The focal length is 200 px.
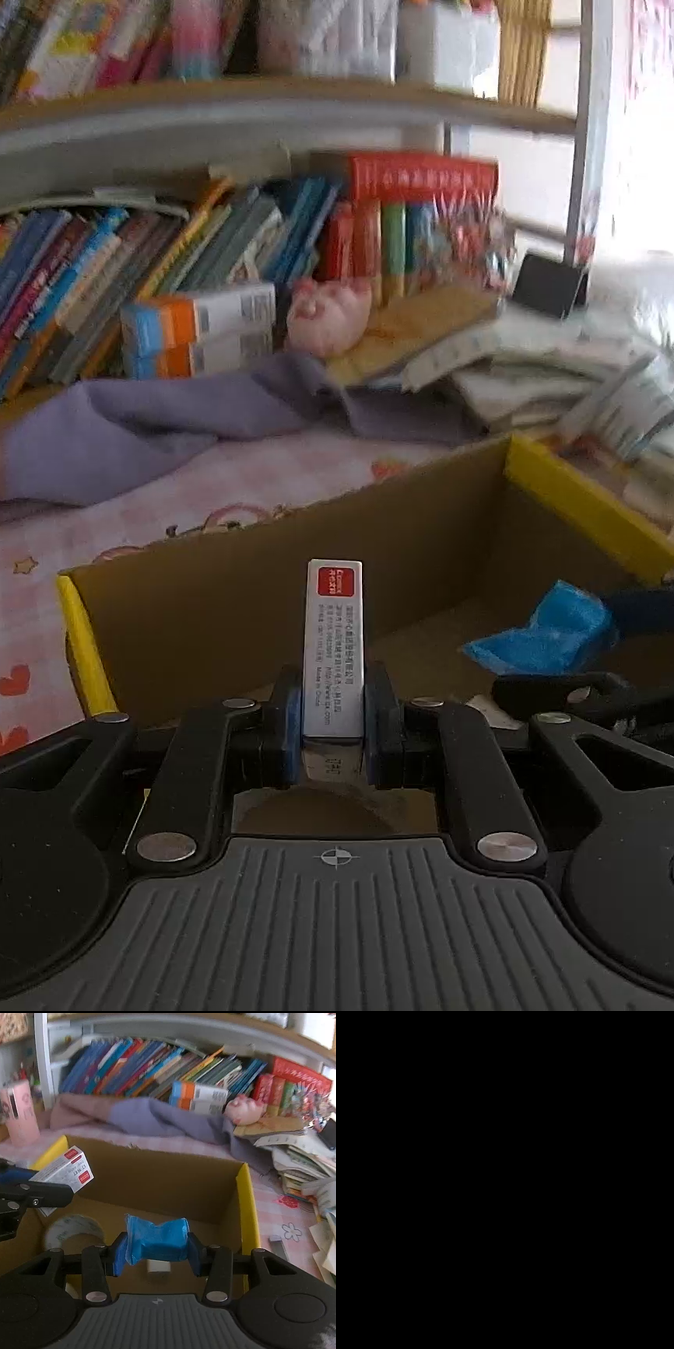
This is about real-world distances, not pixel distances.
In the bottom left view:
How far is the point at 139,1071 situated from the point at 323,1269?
64.2 cm

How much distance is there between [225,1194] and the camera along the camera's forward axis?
0.258m

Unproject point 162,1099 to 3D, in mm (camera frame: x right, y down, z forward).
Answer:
(-13, -237, 564)

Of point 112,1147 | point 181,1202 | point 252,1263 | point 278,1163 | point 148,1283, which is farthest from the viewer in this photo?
point 278,1163

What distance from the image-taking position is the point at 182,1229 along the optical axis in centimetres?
13.9

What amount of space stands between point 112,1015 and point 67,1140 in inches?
18.86

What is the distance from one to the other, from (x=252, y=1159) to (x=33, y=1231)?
44.1cm

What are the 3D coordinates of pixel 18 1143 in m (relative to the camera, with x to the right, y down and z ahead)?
(-0.375, -0.100, 0.413)

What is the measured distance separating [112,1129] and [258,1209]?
388 mm

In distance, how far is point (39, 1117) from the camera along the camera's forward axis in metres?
0.498

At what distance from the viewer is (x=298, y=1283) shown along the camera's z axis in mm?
55

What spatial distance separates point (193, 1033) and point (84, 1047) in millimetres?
365

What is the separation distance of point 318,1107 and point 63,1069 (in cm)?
80.7

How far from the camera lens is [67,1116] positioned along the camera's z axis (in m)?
0.494

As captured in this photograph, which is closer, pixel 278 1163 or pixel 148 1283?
pixel 148 1283

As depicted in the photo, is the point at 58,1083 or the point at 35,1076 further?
the point at 35,1076

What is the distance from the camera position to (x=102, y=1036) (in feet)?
1.771

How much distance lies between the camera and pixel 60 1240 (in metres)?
0.238

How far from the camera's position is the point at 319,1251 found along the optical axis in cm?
25.8

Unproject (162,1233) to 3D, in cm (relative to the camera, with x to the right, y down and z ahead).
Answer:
(-0.3, 3.6, 13.7)

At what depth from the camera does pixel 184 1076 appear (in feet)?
1.687

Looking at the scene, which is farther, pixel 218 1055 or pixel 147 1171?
pixel 218 1055

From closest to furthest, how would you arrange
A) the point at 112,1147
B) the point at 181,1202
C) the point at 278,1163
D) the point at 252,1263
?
the point at 252,1263
the point at 112,1147
the point at 181,1202
the point at 278,1163
